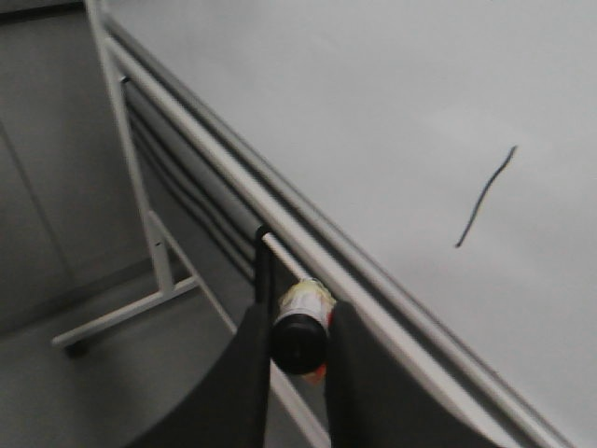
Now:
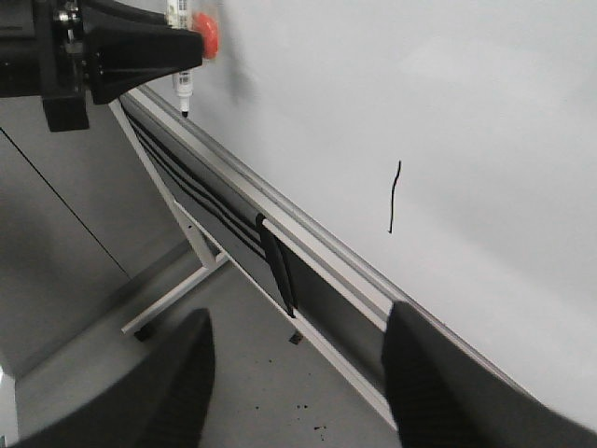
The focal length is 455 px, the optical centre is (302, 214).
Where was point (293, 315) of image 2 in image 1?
hidden
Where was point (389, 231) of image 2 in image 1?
[456, 245]
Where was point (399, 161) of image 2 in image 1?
[513, 147]
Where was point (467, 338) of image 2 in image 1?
[523, 396]
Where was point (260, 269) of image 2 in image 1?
[239, 294]
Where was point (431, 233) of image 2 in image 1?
[526, 248]
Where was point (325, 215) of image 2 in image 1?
[363, 223]
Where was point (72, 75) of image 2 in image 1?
moved
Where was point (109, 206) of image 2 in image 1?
[78, 201]
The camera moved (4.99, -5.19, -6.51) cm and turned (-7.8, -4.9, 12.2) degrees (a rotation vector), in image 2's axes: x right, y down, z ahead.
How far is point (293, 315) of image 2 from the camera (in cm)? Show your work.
Match in image 1: hidden, so can't triangulate
Depth ≈ 79.0 cm
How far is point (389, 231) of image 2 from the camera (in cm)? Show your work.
Match in image 1: (456, 245)
Lens distortion: small
Without the rotation = (456, 245) rotated by (7.8, 4.9, -12.2) degrees = (498, 145)
Parallax in x = 498 - 389 = 109 px
Pixels from centre = 498 - 302 = 196 px
Depth = (focal length · move right - pixels from centre · move ahead) / parallax = (455 · 4.99 - 196 · (-6.51)) / 109 = (2270.45 - (-1275.96)) / 109 = 3546.41 / 109 = 32.5 cm
